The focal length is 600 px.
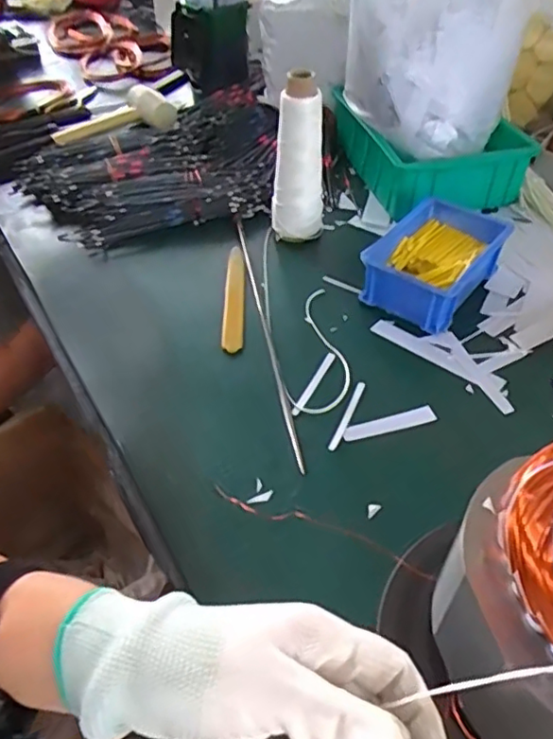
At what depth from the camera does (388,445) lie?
0.488m

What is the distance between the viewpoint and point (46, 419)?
88.9 cm

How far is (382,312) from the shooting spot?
0.607 meters

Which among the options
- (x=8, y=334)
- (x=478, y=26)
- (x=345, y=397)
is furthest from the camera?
(x=8, y=334)

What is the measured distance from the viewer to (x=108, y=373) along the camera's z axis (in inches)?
23.51

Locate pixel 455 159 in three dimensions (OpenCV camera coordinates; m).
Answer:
(0.201, -0.236, 0.678)

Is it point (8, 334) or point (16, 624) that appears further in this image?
point (8, 334)

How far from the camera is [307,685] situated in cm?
24.5

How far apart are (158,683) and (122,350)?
1.339 feet

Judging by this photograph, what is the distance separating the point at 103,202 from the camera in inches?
27.44

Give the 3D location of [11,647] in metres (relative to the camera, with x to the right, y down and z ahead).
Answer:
(-0.127, 0.134, 0.287)

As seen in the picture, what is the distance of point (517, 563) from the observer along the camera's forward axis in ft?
0.867

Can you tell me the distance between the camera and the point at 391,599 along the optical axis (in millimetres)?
387

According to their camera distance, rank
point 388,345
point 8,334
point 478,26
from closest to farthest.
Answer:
1. point 388,345
2. point 478,26
3. point 8,334

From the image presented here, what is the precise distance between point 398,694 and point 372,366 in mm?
320

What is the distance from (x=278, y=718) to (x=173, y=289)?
0.471 metres

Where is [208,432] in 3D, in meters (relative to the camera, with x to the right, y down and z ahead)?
(-0.058, 0.053, 0.507)

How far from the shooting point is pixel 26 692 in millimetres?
292

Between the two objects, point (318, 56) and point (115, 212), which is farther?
point (318, 56)

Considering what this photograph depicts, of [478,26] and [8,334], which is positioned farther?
[8,334]

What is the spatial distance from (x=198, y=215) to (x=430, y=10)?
0.328 m

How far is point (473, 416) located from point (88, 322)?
15.83 inches

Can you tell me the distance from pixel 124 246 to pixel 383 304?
300mm
